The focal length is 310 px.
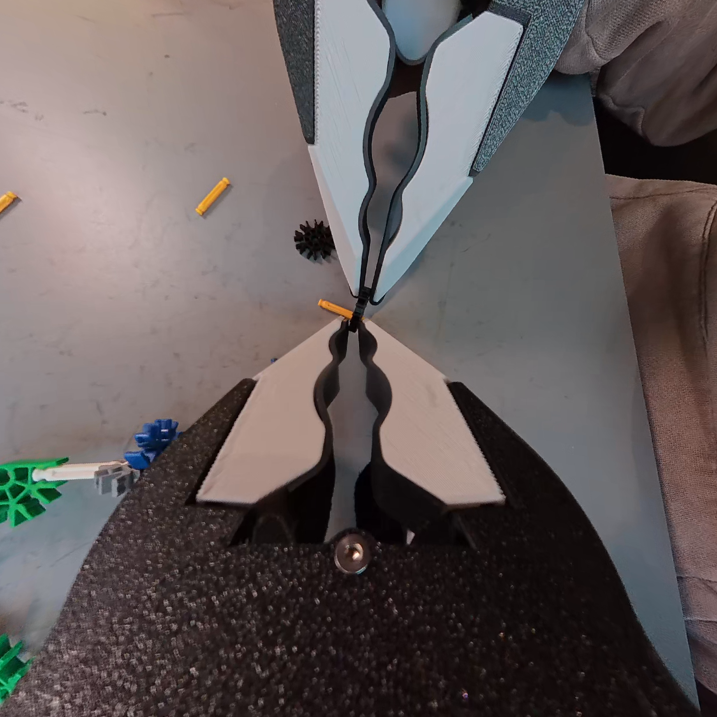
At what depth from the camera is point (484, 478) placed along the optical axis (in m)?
0.069

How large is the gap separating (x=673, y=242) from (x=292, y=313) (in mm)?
237

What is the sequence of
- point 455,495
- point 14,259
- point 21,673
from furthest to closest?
point 14,259 → point 21,673 → point 455,495

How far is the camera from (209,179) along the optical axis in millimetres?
175

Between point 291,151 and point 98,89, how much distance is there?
114 millimetres

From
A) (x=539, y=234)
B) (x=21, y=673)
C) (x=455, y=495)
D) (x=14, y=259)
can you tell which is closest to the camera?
(x=455, y=495)

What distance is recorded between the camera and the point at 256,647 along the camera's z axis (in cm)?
4.3

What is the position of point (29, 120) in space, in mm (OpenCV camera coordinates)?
(-180, -130, 170)

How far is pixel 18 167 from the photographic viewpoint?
16.4 cm

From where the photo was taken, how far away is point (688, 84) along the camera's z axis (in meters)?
0.222

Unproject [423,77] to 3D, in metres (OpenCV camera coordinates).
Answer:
(0.021, -0.092, 0.101)

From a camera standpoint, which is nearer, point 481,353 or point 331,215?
point 331,215

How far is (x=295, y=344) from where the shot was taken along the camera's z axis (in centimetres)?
16.2

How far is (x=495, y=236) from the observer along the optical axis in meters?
0.188

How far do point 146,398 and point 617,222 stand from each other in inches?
12.46

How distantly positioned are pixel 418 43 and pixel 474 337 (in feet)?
0.419

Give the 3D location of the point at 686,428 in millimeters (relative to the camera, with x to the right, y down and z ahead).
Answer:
(176, 37, 169)

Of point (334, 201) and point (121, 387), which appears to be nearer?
point (334, 201)

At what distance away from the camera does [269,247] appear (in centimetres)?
17.1

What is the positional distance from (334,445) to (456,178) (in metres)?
0.125

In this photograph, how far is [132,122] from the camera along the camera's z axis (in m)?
0.177

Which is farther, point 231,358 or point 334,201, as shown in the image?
point 231,358

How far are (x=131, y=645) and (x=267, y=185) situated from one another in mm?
194
